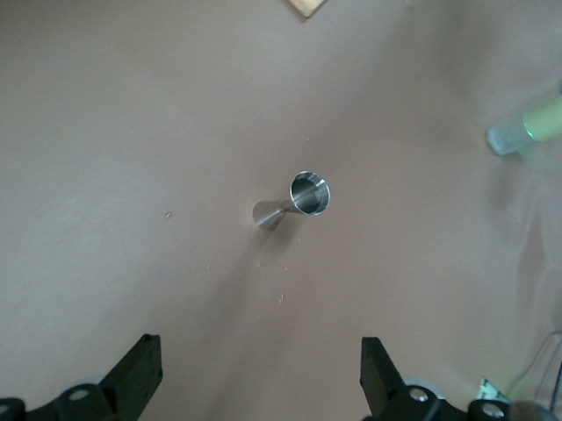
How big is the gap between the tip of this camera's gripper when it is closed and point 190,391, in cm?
26.1

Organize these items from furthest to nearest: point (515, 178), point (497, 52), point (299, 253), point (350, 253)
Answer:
point (497, 52) → point (515, 178) → point (350, 253) → point (299, 253)

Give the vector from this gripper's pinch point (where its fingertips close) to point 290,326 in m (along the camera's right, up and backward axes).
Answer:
(0.018, -0.083, -0.274)

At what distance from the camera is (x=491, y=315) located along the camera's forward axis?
2.051 ft

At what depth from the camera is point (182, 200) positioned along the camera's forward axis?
40.9cm

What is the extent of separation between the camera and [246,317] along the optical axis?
1.361 ft

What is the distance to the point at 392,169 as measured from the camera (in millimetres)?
585

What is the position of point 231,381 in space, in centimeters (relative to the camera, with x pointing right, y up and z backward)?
(-6.1, -19.3, -39.2)

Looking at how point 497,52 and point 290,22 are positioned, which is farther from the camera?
point 497,52

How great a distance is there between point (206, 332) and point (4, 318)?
0.190 metres

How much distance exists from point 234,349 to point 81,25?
16.58 inches

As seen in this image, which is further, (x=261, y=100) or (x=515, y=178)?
(x=515, y=178)

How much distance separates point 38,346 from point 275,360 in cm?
25.0

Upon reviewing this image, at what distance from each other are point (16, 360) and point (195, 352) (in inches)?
6.42

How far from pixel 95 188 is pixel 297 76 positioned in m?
0.335

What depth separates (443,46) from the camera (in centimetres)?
73.5

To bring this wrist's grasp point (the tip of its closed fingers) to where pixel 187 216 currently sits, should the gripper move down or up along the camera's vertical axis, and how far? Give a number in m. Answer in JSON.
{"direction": "up", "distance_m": 0.060}

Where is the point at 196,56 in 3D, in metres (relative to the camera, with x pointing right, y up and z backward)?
(-0.118, 0.213, -0.456)

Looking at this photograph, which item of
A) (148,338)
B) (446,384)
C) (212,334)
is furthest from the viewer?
(446,384)

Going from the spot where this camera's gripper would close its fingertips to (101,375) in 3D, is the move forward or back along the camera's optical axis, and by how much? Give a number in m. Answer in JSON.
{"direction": "forward", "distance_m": 0.171}

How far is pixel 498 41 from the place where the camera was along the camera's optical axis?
2.786ft

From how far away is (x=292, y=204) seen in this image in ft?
1.174

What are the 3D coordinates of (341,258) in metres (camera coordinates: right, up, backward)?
(0.083, -0.065, -0.498)

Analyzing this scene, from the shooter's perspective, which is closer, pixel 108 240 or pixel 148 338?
pixel 148 338

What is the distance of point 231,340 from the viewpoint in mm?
401

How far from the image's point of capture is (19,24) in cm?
36.6

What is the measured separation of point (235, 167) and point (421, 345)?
39.8 cm
